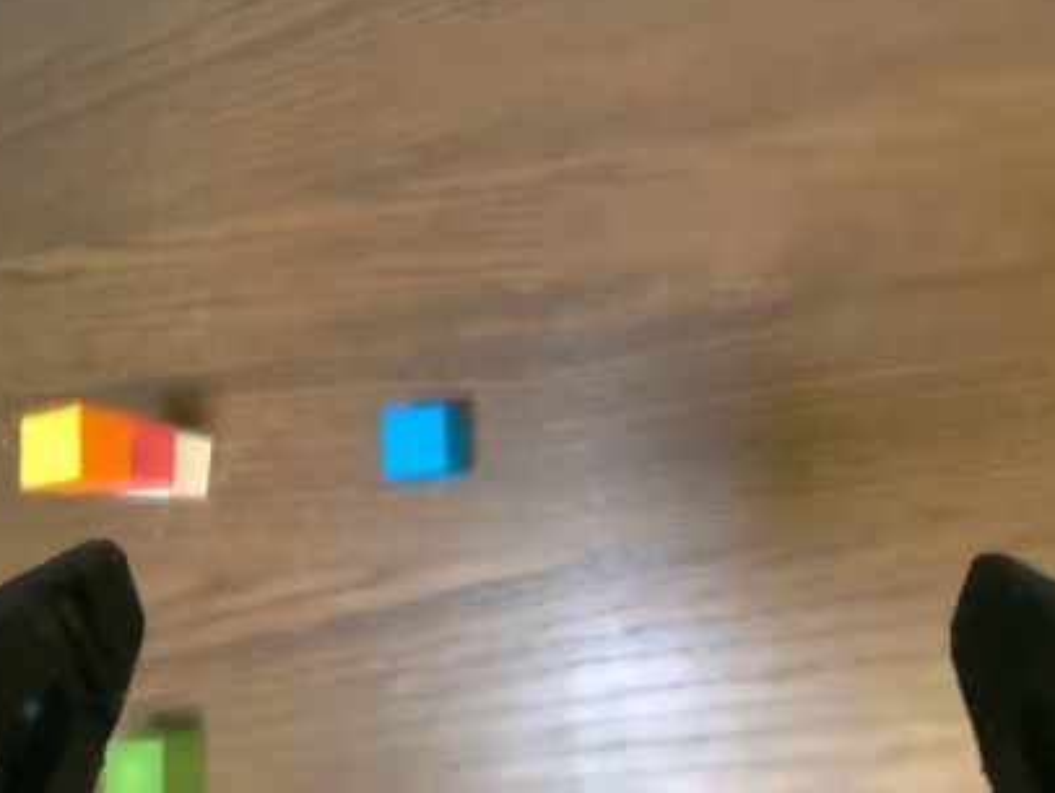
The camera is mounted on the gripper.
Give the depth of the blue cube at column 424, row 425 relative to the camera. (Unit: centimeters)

32.1 cm, roughly.

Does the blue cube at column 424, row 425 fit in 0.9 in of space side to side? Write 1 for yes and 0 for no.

0

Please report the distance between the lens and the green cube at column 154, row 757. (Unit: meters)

I'd estimate 0.338 m.

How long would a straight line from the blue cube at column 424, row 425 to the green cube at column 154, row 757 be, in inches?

Approximately 6.9 in.

